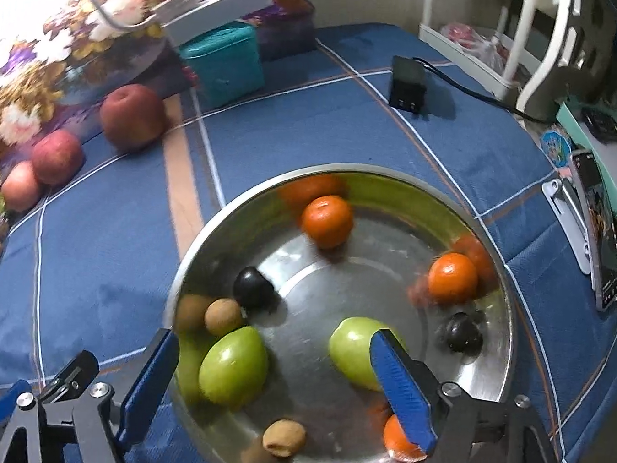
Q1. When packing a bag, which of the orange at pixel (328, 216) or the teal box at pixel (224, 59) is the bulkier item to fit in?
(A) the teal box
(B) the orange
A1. (A) the teal box

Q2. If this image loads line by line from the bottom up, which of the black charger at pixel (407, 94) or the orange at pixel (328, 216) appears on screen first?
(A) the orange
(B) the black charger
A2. (A) the orange

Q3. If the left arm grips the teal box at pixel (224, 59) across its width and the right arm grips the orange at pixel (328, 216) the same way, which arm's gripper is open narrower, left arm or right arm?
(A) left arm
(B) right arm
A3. (B) right arm

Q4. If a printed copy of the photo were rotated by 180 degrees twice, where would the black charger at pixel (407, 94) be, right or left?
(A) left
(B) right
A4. (B) right

